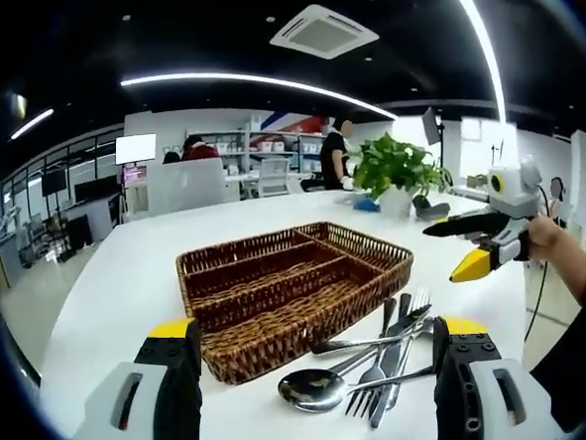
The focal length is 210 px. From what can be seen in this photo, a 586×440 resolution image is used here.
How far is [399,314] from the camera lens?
9.42 inches

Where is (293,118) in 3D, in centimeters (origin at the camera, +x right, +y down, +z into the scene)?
(-2.9, -222.1, 424.6)

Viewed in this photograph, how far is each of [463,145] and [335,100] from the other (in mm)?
2986

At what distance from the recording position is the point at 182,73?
2.291 metres

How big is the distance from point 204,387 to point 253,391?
0.050 meters

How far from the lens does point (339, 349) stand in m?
0.194

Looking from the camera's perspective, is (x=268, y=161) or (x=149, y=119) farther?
(x=149, y=119)

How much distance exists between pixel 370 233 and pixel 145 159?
3.048 meters

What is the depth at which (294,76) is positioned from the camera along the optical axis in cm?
295.4

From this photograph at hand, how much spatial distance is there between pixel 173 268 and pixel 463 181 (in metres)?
4.883

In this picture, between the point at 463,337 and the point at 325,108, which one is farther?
the point at 325,108

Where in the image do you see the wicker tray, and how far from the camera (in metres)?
[294, 286], 0.279 metres

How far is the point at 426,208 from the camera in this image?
2.268ft

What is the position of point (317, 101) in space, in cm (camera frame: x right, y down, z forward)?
(49.5, -258.2, 405.4)

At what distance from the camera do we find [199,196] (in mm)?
1053

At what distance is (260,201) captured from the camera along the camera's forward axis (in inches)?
42.55

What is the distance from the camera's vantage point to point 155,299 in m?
0.281

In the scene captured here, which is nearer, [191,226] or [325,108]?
[191,226]
